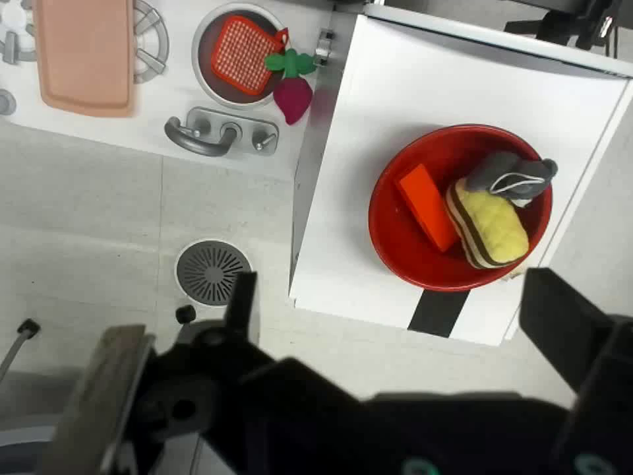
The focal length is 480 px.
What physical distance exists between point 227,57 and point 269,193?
1.990 ft

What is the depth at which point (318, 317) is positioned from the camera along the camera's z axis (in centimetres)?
159.8

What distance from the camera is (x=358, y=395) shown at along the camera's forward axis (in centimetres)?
174.5

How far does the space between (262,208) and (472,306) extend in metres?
0.940

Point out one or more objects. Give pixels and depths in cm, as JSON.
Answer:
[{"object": "red bowl", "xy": [397, 233], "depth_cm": 48.7}, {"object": "pink tray", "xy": [84, 59], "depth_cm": 75.5}, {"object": "red-checked cloth", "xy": [243, 56], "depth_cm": 80.7}, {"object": "faucet", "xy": [231, 132], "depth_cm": 80.5}]

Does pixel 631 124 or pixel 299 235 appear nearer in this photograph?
pixel 299 235

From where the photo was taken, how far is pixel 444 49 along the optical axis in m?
0.421

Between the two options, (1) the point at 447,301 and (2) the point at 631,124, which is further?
(2) the point at 631,124

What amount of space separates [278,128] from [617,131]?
103.8cm

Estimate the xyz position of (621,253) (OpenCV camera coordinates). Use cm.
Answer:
(94.0, 5.0, 151.7)

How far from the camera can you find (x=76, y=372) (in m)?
1.652

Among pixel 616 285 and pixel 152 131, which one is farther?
pixel 616 285

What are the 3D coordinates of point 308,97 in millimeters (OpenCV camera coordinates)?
(-14, -232, 800)

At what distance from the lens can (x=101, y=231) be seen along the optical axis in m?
1.427

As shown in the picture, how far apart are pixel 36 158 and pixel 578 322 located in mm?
1485

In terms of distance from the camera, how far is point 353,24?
1.390 feet

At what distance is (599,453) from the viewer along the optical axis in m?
0.074

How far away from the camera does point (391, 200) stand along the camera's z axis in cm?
47.1
